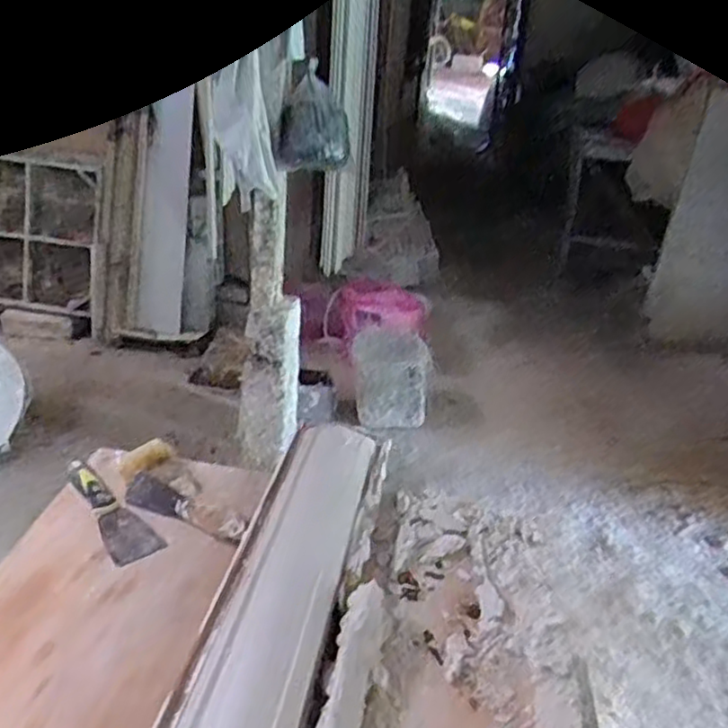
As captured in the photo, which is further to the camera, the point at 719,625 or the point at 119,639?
the point at 719,625

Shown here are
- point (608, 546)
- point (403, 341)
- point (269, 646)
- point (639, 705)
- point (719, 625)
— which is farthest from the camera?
point (403, 341)

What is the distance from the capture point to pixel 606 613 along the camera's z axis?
1935 mm

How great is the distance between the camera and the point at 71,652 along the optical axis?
677mm

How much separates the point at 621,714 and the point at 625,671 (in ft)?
0.442

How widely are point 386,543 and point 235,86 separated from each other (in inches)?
51.33

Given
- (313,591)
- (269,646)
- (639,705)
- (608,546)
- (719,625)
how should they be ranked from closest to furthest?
(269,646) < (313,591) < (639,705) < (719,625) < (608,546)

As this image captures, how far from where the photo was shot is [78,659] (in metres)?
0.669

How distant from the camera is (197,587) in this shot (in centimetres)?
74.6

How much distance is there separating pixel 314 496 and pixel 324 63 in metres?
2.323

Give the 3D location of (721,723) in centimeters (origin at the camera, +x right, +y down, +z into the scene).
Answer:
(82.5, 82.9, 164.5)

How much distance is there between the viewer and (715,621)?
1986mm

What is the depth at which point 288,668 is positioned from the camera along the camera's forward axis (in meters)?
0.618

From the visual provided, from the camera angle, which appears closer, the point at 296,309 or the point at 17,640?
the point at 17,640

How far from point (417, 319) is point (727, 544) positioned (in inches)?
53.95

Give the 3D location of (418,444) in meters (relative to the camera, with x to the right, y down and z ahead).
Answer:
(0.205, 0.303, 2.679)

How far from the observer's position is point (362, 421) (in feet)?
8.965

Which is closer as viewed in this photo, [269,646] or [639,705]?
[269,646]

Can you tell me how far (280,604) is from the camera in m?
0.682

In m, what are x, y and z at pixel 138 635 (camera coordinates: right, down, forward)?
(-0.218, 0.263, 0.689)

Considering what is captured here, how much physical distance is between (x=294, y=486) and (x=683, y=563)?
1789 millimetres

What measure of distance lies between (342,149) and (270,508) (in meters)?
1.219

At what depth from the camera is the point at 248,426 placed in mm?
2210
